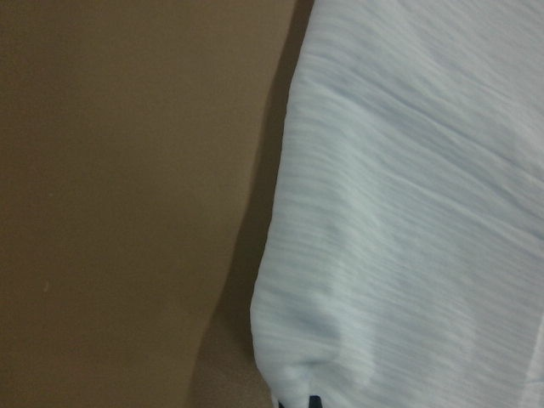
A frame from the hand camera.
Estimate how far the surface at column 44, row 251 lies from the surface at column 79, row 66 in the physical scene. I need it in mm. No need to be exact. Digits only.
72
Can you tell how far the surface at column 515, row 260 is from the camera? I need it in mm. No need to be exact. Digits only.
195
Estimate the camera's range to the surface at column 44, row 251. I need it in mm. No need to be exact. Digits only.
150
